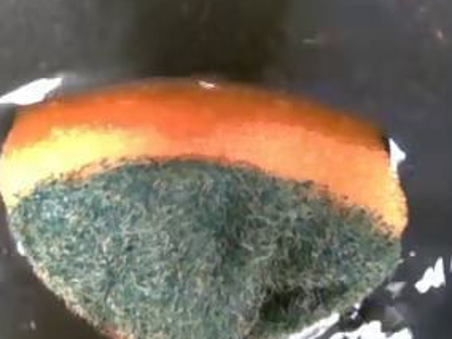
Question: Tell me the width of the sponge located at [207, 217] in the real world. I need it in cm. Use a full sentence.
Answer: For the sponge located at [207, 217], the width is 4.9 cm.

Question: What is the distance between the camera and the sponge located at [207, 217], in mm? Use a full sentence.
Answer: Relative to the camera, the sponge located at [207, 217] sits at a depth of 73 mm.

